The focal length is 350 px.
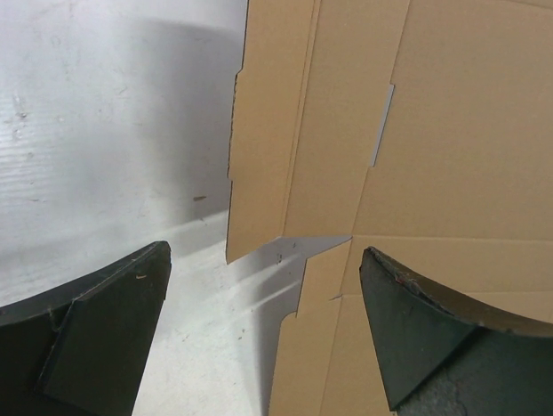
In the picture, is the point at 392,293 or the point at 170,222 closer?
the point at 392,293

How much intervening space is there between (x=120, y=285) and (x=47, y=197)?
131 millimetres

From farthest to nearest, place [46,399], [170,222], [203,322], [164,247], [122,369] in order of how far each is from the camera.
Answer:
1. [203,322]
2. [170,222]
3. [164,247]
4. [122,369]
5. [46,399]

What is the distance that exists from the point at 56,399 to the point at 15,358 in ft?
0.06

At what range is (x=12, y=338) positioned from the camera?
6.1 centimetres

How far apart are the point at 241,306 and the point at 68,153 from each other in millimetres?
185

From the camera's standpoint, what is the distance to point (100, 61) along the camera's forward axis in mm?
217

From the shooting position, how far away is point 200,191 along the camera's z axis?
0.906 feet

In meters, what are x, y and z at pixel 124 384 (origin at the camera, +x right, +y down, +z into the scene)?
(-0.047, 0.054, 0.106)

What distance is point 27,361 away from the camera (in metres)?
0.06

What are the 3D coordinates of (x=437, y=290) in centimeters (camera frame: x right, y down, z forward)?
(4.4, 2.3, 9.5)

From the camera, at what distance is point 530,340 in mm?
50

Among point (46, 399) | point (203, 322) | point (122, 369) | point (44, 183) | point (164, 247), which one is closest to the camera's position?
point (46, 399)

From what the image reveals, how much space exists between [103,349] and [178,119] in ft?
0.65

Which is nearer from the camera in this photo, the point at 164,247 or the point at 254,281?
the point at 164,247

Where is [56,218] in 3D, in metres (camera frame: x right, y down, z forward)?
(-0.129, 0.006, 0.202)

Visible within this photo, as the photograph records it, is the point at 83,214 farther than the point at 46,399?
Yes

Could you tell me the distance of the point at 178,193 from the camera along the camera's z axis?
26.1 centimetres

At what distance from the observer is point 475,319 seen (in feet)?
0.24

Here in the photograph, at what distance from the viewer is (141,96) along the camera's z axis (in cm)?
23.8

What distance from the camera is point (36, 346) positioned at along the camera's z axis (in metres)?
0.07

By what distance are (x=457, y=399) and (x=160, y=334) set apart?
0.23 meters

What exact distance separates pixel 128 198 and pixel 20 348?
0.595 ft
